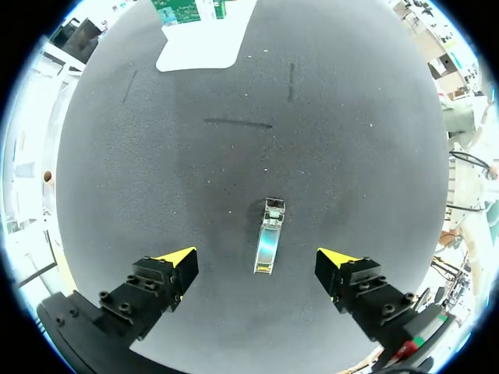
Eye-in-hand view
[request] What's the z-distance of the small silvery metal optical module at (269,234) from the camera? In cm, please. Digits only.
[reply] 11.5
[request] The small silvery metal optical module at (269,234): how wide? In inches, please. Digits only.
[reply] 0.6
